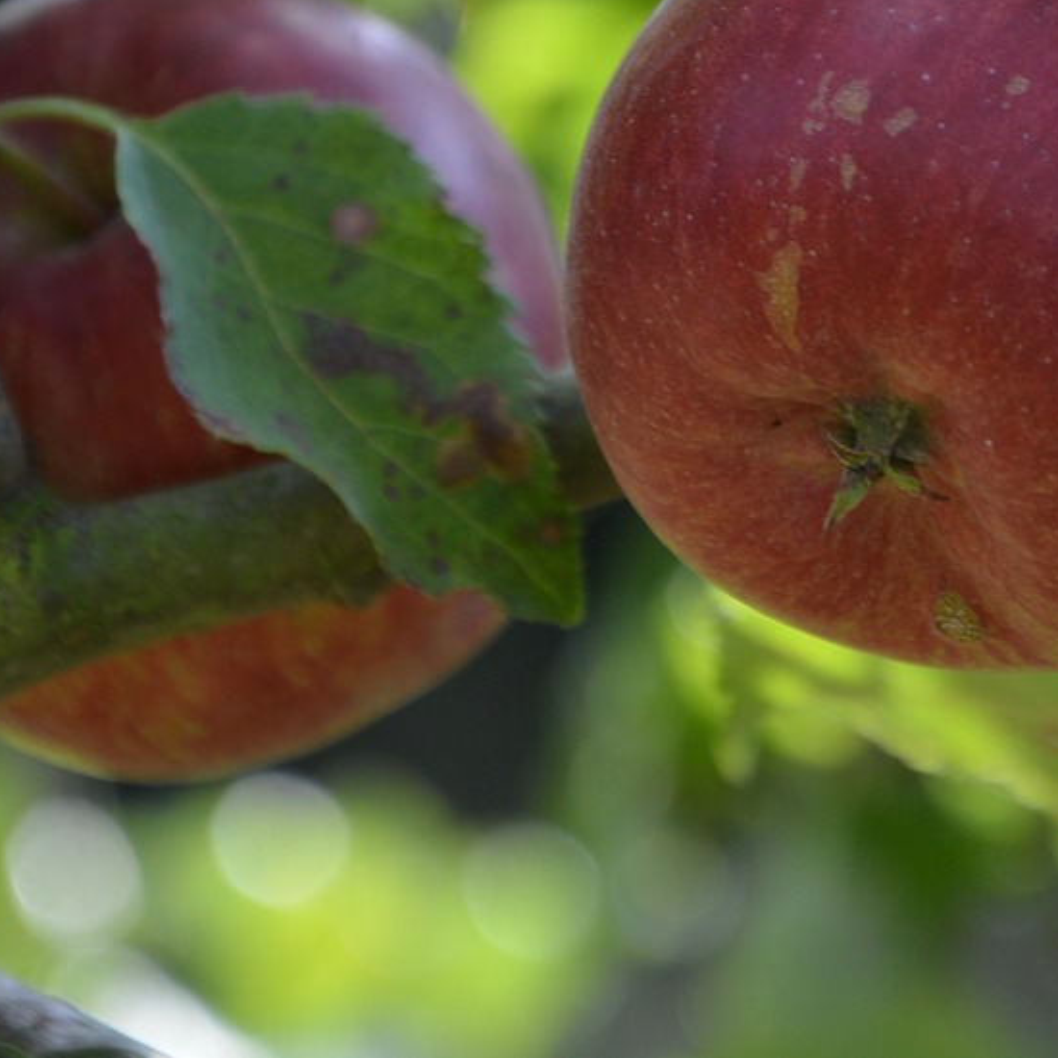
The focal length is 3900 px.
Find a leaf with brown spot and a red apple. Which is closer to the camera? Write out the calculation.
Leaf with brown spot: pixel (354, 335), depth ≈ 37.6 cm
Red apple: pixel (1022, 249), depth ≈ 32.1 cm
Comparison: 32.1 < 37.6
Closer to the camera: red apple
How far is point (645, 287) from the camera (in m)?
0.33
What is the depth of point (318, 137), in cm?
38.6
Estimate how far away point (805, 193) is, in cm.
32.5
